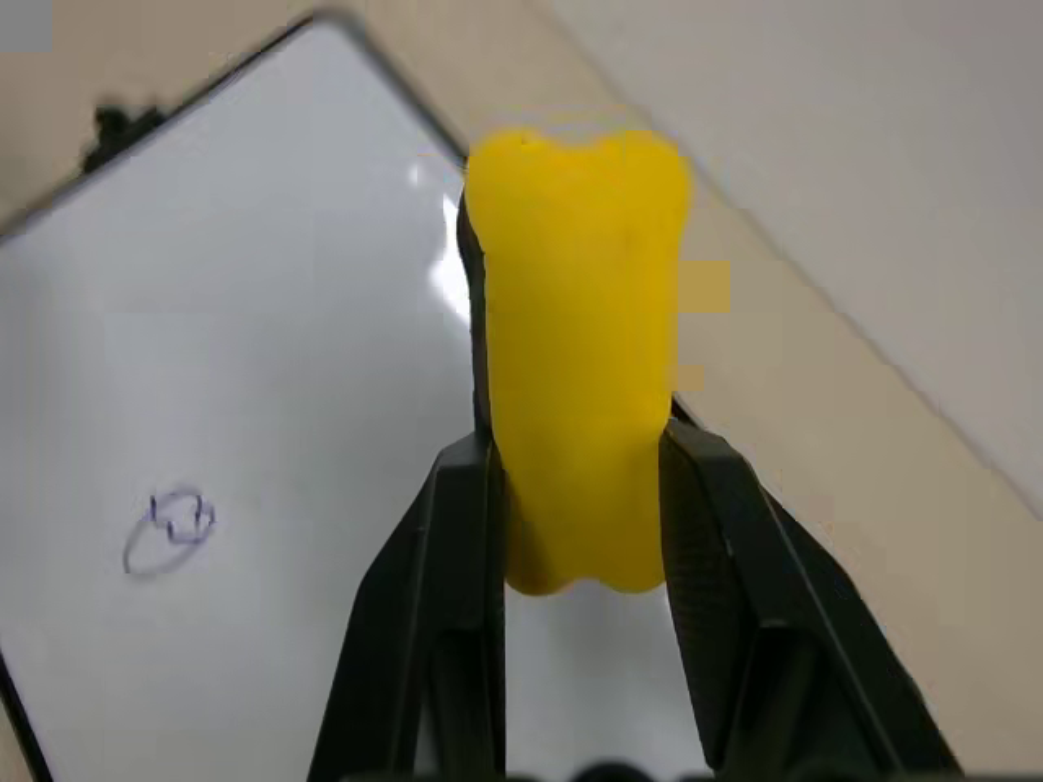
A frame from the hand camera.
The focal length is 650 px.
Give me the longest visible dimension of the eraser at (577, 351). Measure in centimetres. Just the number.
Answer:
6.4
how wide is the eraser at (577, 351), more than 6.4 cm? (yes/no)
Answer:
No
In terms of distance to the camera, which is greater: the squiggle at (171, 530) or the eraser at (577, 351)?
Answer:
squiggle
